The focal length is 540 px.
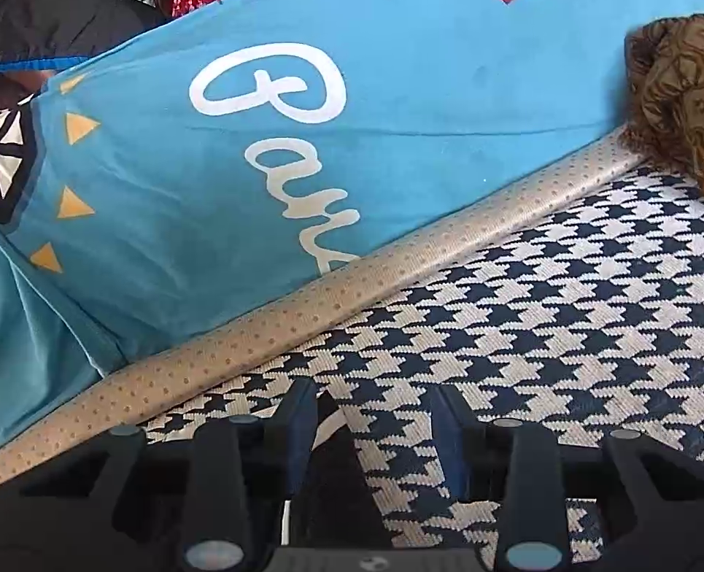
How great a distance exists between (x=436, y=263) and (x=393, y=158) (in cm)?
6.7

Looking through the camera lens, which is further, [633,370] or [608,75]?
[608,75]

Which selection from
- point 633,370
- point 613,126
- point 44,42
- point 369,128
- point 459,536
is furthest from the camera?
point 44,42

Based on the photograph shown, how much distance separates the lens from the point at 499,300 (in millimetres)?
261

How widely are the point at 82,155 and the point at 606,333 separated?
0.920 feet

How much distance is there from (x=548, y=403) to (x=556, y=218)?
0.130m

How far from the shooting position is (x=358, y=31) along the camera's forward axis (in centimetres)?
29.0

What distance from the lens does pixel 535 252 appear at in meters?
0.279

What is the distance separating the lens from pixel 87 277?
276 mm

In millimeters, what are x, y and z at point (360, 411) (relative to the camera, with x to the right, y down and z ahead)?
(3, 55, 238)

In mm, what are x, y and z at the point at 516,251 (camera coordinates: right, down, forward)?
(89, -18, 285)

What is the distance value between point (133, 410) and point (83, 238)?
98mm

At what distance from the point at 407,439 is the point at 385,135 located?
173 millimetres

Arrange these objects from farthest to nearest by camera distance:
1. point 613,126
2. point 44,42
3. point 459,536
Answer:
point 44,42, point 613,126, point 459,536

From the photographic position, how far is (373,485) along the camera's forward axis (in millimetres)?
207

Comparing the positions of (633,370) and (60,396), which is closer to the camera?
(633,370)

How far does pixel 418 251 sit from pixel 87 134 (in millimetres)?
197

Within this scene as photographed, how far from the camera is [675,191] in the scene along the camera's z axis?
0.276 metres

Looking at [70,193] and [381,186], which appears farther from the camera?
[381,186]

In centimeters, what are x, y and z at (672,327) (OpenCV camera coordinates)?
(14.1, 2.0, 21.1)

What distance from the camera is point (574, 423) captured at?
0.197m

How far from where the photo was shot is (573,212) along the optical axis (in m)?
0.295

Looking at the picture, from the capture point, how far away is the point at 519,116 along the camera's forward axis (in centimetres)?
32.2
